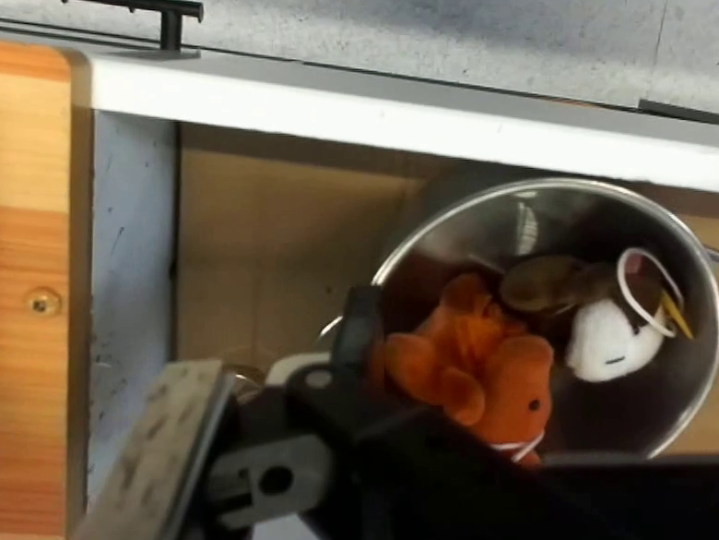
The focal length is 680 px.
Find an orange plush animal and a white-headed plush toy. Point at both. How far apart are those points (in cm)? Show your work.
Orange plush animal: at (468, 355), depth: about 23.8 cm
White-headed plush toy: at (613, 342), depth: about 23.7 cm
Difference in the image plane: about 5.1 cm
Depth difference = 23.8 - 23.7 = 0.1 cm
Total distance = sqrt(difference in the image plane^2 + depth difference^2) = sqrt(5.1^2 + 0.1^2) = 5.1 cm
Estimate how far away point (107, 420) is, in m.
0.203
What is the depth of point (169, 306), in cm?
25.6
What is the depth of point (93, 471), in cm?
19.5
